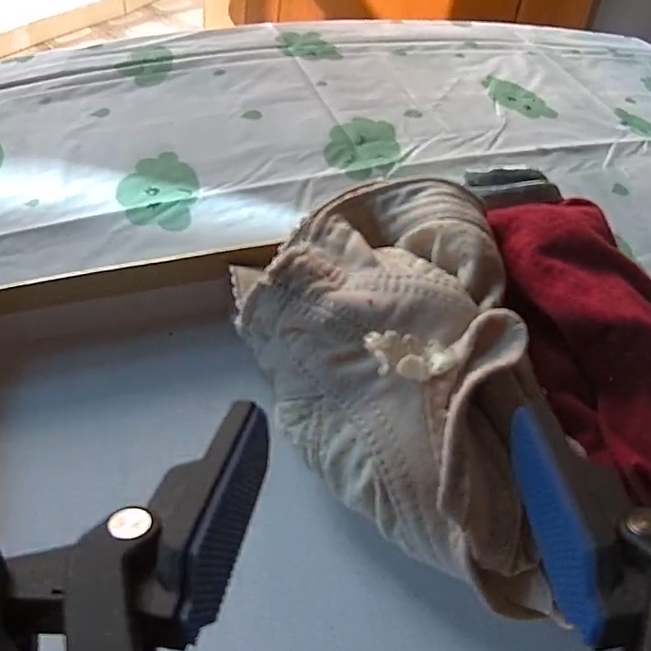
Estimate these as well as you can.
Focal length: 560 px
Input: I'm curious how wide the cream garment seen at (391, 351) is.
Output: approx. 2.8 in
